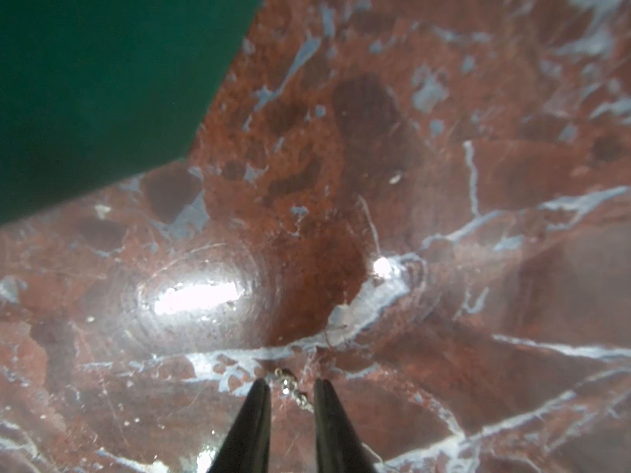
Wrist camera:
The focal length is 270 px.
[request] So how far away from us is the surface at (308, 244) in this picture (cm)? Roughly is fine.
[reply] It's about 8 centimetres away.
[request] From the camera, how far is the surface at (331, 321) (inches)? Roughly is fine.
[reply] I'd say 4 inches.
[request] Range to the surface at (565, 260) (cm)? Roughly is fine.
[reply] It's roughly 9 centimetres from the lens.
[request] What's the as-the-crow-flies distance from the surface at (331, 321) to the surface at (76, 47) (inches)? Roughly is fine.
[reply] Approximately 4 inches.
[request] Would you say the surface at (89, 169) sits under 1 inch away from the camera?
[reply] no
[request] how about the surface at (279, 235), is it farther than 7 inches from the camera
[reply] no
